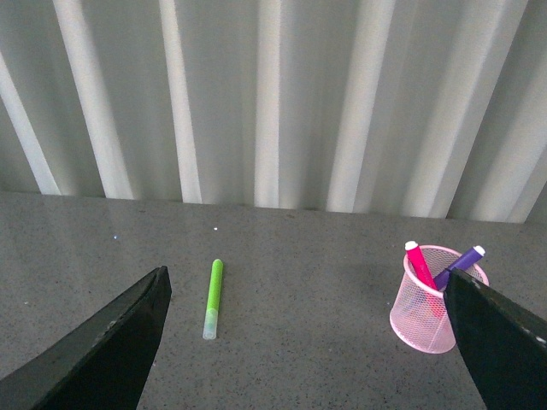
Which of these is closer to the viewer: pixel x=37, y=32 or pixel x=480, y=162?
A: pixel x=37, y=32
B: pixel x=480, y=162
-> A
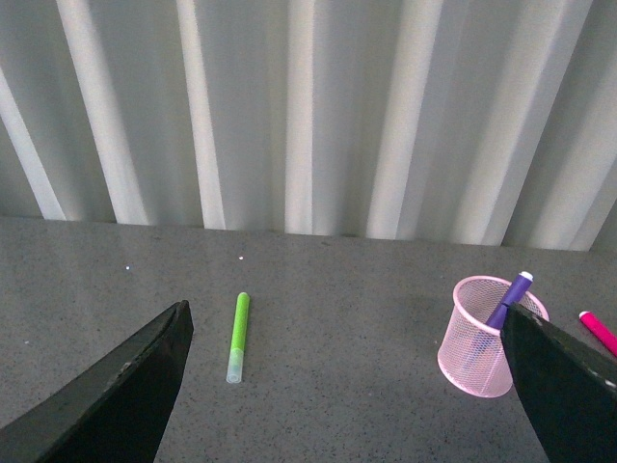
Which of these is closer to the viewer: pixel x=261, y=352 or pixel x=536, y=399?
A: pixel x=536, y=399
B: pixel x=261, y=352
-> A
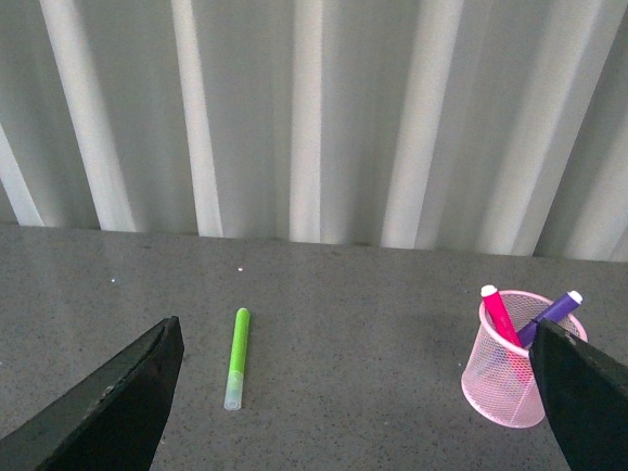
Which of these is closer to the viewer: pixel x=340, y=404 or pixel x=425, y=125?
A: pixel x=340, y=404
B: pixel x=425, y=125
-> A
